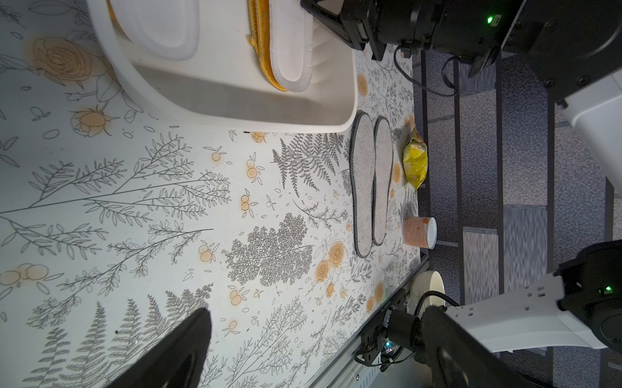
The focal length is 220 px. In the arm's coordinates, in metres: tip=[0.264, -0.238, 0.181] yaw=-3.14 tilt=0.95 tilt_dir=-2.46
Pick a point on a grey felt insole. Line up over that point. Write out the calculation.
Grey felt insole: at (381, 131)
Going straight down, the gripper lands at: (186, 259)
Offset right in the image: about 0.364 m
Offset up in the image: about 0.197 m
Image right, in the arm's axes = (cos(yaw), sin(yaw)) = (cos(-3.14), sin(-3.14)) = (-1.000, -0.002)
Image up, in the arm's axes = (-sin(yaw), cos(yaw)) = (0.002, -1.000)
Move = offset right * image right + offset up * image up = 0.364 * (-1.000, -0.002) + 0.197 * (0.002, -1.000) = (-0.364, -0.198) m
Goal = tip + move = (0.264, -0.238) + (-0.364, -0.198) = (-0.100, -0.436) m
Distance to move = sqrt((-0.364)^2 + (-0.198)^2) = 0.414 m
Lined up already (within 0.02 m)? 0.414 >= 0.02, so no
